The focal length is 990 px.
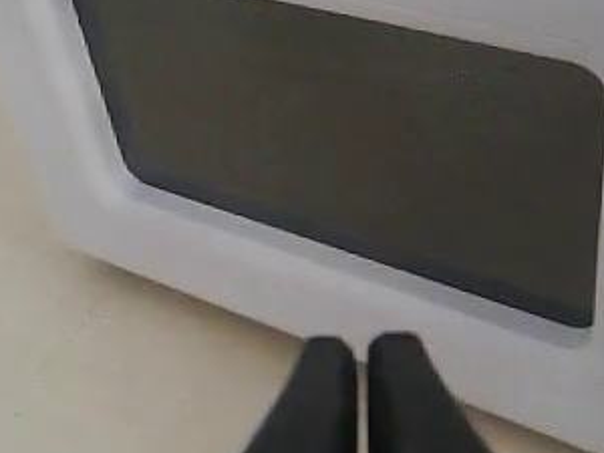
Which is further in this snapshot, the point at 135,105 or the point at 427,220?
the point at 135,105

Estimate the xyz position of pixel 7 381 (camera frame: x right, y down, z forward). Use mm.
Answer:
(-140, 73, 496)

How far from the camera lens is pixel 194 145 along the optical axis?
16.71 inches

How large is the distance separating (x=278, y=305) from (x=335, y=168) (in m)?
0.093

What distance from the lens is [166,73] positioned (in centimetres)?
40.2

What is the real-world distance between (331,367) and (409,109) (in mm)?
236

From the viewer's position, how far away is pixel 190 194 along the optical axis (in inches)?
17.83

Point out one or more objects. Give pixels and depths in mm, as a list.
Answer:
- door (331, 143): 371 mm

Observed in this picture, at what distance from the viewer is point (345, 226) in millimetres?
403

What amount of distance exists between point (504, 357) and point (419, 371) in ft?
0.963

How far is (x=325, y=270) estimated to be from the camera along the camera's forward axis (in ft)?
1.366

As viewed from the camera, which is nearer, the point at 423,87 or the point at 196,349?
the point at 423,87

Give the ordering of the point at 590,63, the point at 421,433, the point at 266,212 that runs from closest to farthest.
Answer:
the point at 421,433 → the point at 590,63 → the point at 266,212

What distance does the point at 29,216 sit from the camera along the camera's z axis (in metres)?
0.589

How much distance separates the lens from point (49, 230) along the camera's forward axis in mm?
577

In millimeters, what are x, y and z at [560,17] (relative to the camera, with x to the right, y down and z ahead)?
(72, -58, 271)

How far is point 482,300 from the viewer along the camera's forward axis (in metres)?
0.389

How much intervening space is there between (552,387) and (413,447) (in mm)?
307
